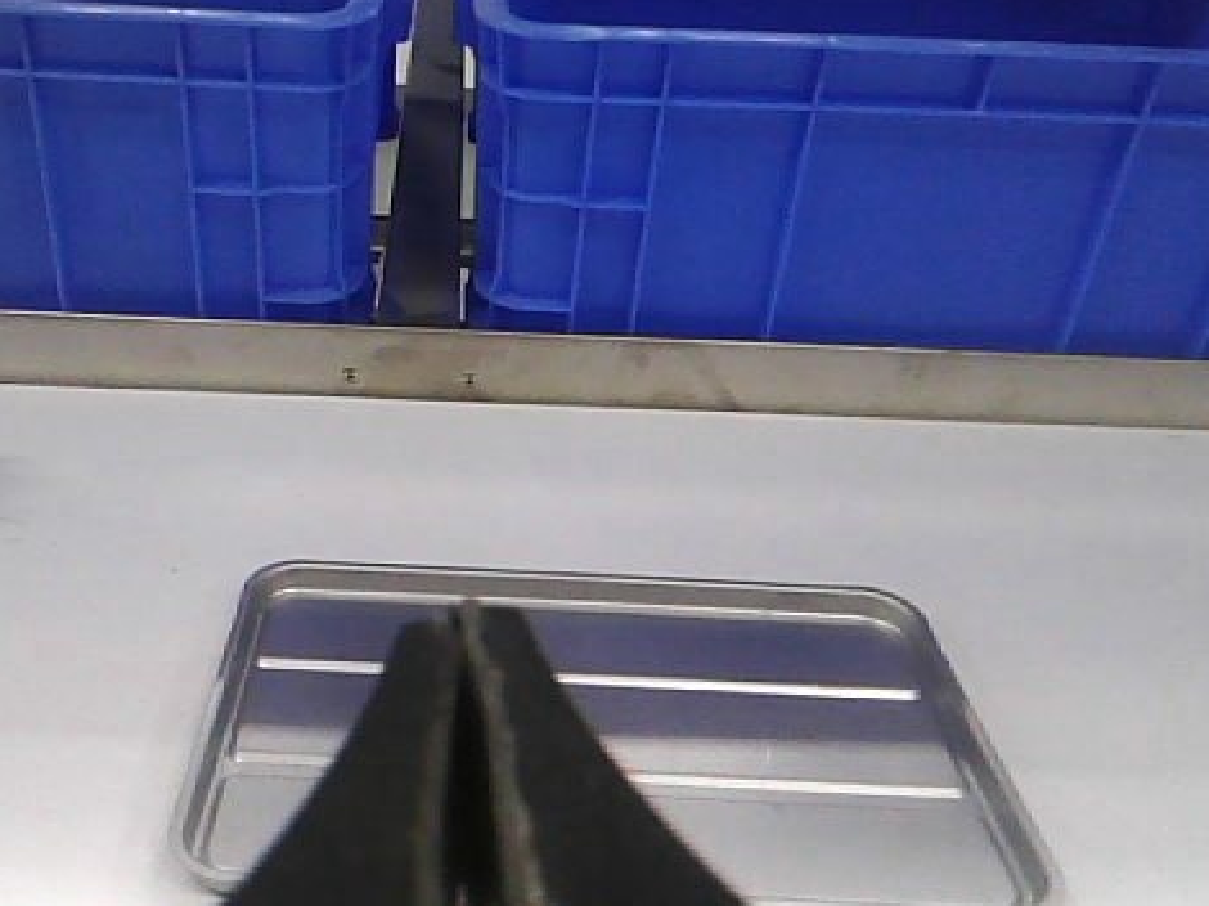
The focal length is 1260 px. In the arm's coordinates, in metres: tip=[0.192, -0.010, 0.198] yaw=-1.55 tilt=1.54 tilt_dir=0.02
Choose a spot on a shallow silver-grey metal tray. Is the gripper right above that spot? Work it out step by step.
Shallow silver-grey metal tray: at (798, 729)
Spot straight below the gripper: below the image
Offset right in the image ≈ 0.114 m
Offset up in the image ≈ 0.229 m
Image right, in the arm's axes = (cos(yaw), sin(yaw)) = (cos(-1.55), sin(-1.55)) = (0.021, -1.000)
Image up, in the arm's axes = (-sin(yaw), cos(yaw)) = (1.000, 0.021)
Move = offset right × image right + offset up × image up = 0.114 × (0.021, -1.000) + 0.229 × (1.000, 0.021) = (0.231, -0.109) m
Target = tip + move = (0.192, -0.010) + (0.231, -0.109) = (0.423, -0.119) m
Length of the move = √(0.231² + (-0.109)²) = 0.255 m
Lined up (within 0.02 m)? 0.255 ≥ 0.02, so no
